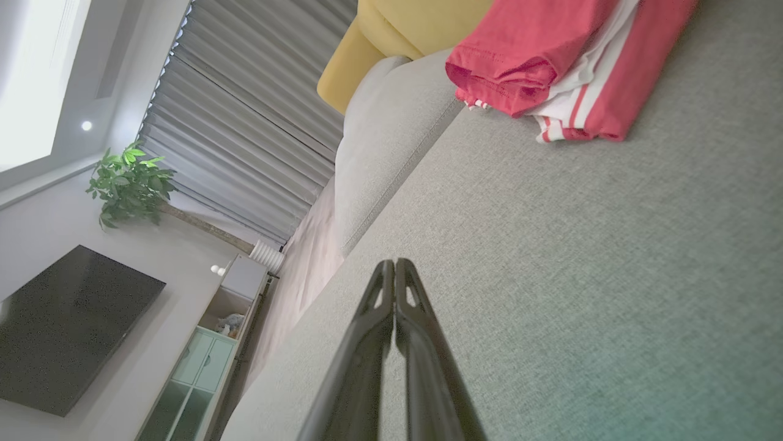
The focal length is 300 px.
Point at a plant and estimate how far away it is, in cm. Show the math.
Pixel: (128, 189)
Endpoints: (127, 147), (133, 220)
Size in the image = √((133 − 127)² + (220 − 147)²) = 73 px
Actual size ≈ 69.4 cm
Distance = focal length × actual size / size in the image = 300 × 69.4 / 73 = 285.2 cm
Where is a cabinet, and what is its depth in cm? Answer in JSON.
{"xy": [208, 361], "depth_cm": 204.7}
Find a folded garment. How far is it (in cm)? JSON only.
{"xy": [550, 67], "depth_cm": 17.2}
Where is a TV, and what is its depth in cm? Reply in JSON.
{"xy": [60, 331], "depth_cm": 176.6}
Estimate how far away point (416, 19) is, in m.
0.950
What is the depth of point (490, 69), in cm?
23.0
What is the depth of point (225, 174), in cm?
356.0
